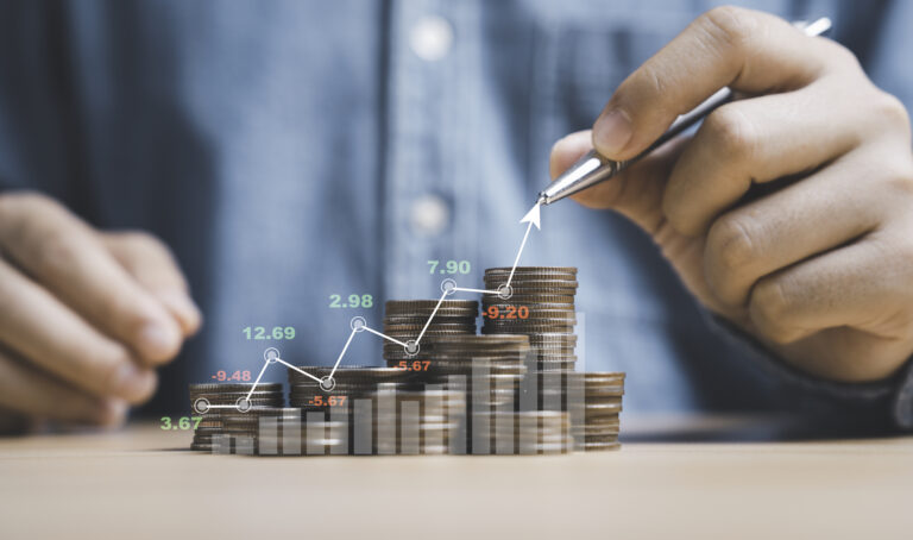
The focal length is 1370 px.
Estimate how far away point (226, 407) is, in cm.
36.2
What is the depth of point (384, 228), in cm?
56.2
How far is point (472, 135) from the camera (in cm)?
56.9
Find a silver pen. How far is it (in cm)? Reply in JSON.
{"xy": [610, 169], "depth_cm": 39.6}
